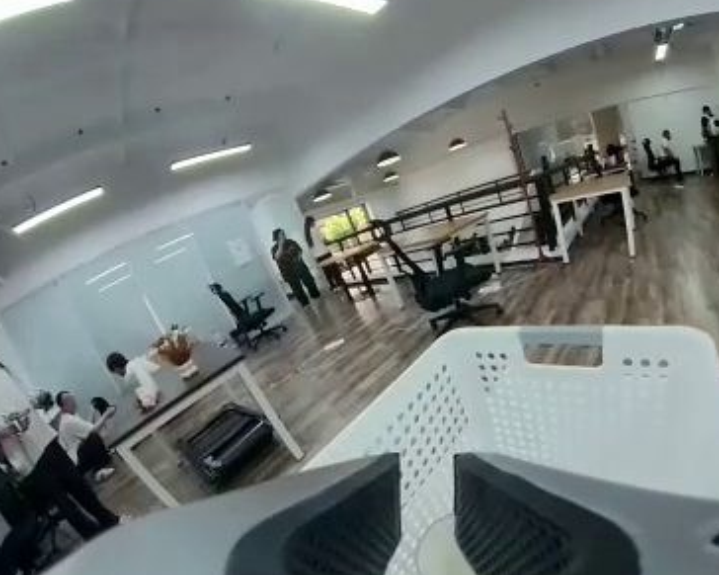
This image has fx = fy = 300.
Query: which is deeper point column 212, row 350 or point column 232, row 257
Result: point column 232, row 257
Query: Is point column 214, row 325 farther from the camera than point column 514, row 257? Answer yes or no.
Result: Yes
Query: ok so point column 281, row 70 and point column 172, row 392, which one is further away from the camera in this shot
Result: point column 281, row 70
Query: distance from camera to point column 597, row 240? In meters, please. Digits only.
Result: 2.94
Query: How far is point column 597, row 240 located from point column 281, row 70? In meters, please. Digits only.
Result: 4.89
Query: Please estimate how far point column 514, row 257 lies from point column 214, row 325. In meters, please. Digits only.
Result: 4.66
Query: If you stretched a string from point column 172, row 392 straight to point column 212, row 350, how long would it be? In meters, please. Digits only.
Result: 0.46
